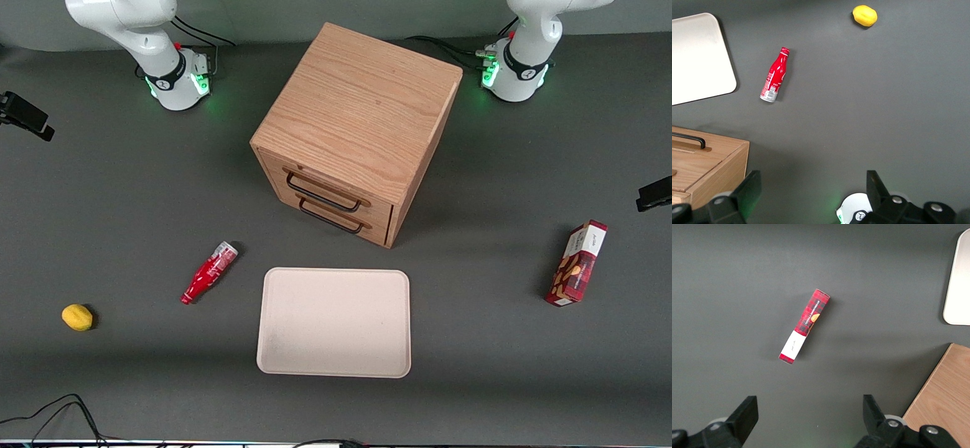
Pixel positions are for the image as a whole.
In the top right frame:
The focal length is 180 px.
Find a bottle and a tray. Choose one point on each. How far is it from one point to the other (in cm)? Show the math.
Bottle: pixel (775, 75), depth ≈ 59.9 cm
Tray: pixel (695, 56), depth ≈ 61.3 cm
Difference in the image plane ≈ 29.0 cm
Depth difference = 61.3 − 59.9 = 1.4 cm
Distance = √(difference in the image plane² + depth difference²) = √(29.0² + 1.4²) = 29.0 cm
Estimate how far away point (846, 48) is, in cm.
62.4
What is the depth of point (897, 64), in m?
0.64
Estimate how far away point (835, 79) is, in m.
0.64
